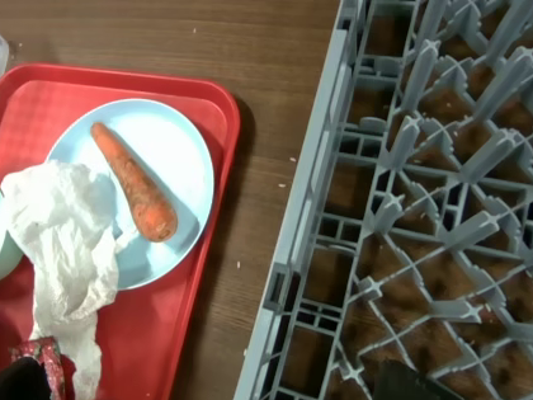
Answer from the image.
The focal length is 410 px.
Vertical direction of the red shiny wrapper from the white napkin at (61, 217) in the frame: down
To line up with the red shiny wrapper, the gripper should sidestep left.
The white napkin at (61, 217) is, relative to the gripper in this image, on the left.
